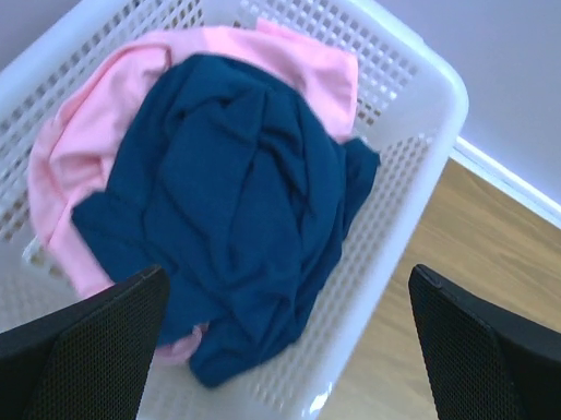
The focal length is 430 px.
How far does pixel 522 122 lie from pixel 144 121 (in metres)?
0.346

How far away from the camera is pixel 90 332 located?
0.321 ft

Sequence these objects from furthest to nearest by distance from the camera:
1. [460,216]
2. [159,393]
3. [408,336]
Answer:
[460,216], [408,336], [159,393]

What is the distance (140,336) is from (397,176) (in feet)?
0.851

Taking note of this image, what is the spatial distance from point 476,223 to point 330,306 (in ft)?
0.759

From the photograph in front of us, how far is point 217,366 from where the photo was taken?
0.988ft

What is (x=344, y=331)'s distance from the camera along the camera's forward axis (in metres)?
0.267

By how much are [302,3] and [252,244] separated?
0.211 metres

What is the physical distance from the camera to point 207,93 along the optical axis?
0.312 m

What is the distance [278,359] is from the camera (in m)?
0.295

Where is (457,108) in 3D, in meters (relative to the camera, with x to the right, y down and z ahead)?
(0.143, -0.082, 0.339)

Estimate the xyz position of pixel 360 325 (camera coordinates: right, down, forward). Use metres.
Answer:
(0.051, 0.074, 0.269)

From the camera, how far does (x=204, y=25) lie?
399mm

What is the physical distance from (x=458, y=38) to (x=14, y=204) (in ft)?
1.220

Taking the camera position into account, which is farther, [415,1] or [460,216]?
[460,216]

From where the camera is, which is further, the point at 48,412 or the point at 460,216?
the point at 460,216

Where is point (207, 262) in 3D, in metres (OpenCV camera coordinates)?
(-0.050, 0.036, 0.296)

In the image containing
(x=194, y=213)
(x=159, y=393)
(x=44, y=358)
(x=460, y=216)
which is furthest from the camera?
(x=460, y=216)

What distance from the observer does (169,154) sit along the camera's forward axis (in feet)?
0.999

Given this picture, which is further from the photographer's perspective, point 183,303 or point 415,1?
point 415,1

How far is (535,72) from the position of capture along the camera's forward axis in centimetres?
35.3

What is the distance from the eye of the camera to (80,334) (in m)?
0.094

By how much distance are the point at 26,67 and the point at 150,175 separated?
98mm
